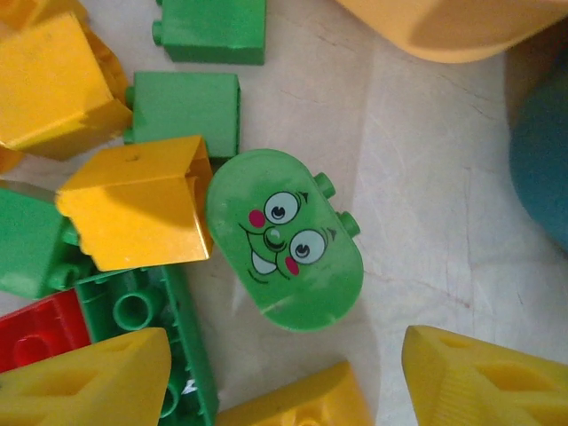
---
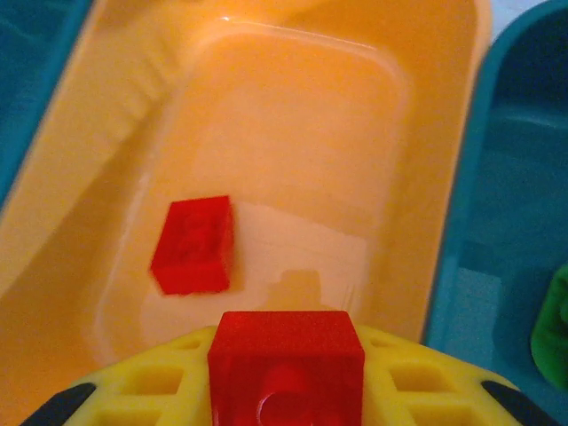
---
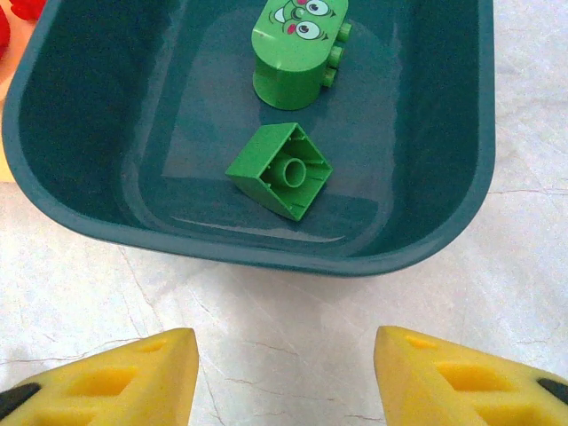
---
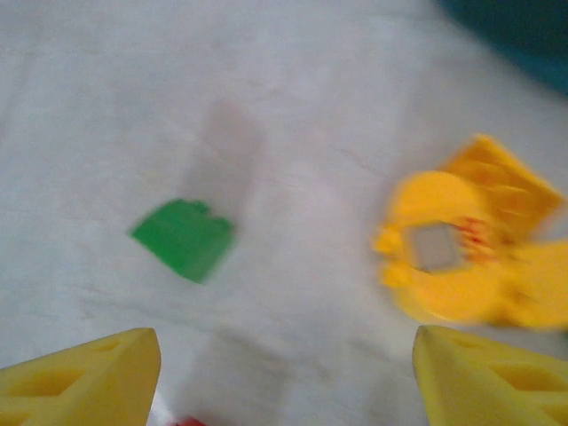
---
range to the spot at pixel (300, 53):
21.5 cm.
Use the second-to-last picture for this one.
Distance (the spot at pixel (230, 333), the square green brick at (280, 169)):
7.7 cm.
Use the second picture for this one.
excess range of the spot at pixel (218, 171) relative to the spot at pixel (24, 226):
5.7 cm.
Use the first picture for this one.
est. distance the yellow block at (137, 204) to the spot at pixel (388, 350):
11.5 cm.
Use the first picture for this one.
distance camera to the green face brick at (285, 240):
11.2 cm.
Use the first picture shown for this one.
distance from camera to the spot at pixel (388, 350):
14.5 cm.
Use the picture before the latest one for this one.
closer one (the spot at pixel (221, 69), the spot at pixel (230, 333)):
The spot at pixel (230, 333).
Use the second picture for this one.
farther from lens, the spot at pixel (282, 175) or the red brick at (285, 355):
The spot at pixel (282, 175).
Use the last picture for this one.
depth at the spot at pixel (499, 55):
20.3 cm.
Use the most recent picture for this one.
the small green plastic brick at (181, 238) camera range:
15.5 cm.
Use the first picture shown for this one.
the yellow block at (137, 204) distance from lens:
10.2 cm.
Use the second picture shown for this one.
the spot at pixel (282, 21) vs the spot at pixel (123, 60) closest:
The spot at pixel (123, 60).
